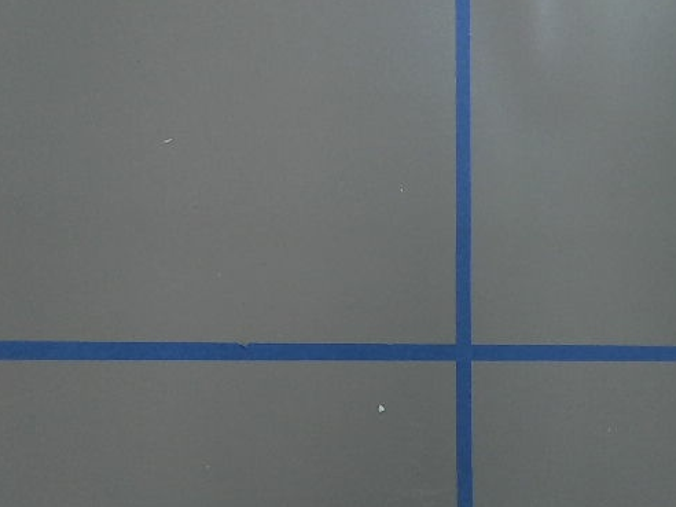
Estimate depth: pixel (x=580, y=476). 40.1 cm
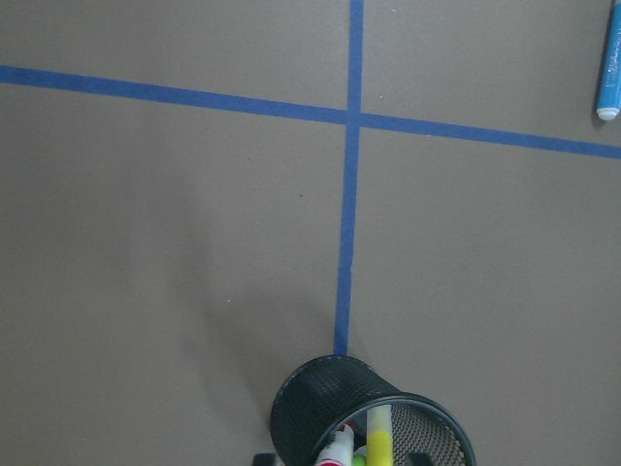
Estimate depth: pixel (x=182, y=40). 28.6 cm
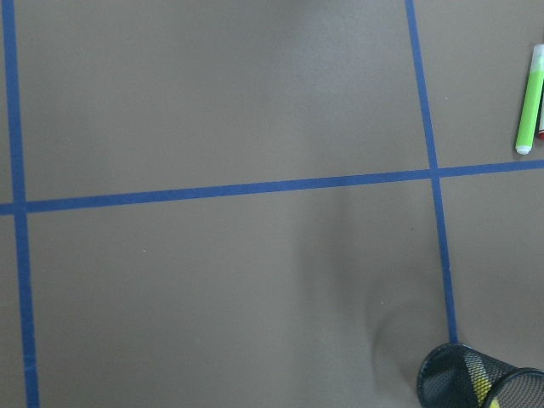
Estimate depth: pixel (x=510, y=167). 44.5 cm
